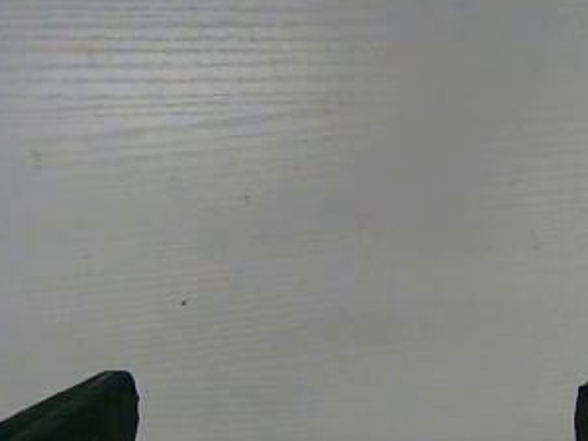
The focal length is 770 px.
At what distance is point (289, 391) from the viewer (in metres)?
0.286

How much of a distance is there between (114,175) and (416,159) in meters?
0.112

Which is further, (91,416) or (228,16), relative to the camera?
(228,16)

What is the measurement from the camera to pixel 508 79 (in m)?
0.294

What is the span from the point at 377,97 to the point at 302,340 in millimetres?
96

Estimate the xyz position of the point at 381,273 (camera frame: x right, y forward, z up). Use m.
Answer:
(0.033, 0.289, -0.020)

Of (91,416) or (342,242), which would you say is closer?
(91,416)

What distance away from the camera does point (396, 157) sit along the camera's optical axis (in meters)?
0.292

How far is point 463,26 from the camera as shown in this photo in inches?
11.64

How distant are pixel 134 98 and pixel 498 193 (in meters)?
0.140

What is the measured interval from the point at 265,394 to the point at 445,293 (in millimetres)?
78

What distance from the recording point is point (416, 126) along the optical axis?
293 mm

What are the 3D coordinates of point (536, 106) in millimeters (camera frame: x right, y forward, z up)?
(94, 294, 44)

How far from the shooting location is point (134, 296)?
0.288 metres

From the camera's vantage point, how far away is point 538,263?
289 millimetres

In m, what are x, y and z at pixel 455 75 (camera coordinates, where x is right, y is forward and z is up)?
(0.062, 0.294, 0.055)

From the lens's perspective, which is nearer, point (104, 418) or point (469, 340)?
point (104, 418)

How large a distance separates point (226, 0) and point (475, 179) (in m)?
0.114

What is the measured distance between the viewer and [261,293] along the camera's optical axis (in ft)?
0.945

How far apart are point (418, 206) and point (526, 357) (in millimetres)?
72

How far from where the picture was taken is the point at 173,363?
286 millimetres
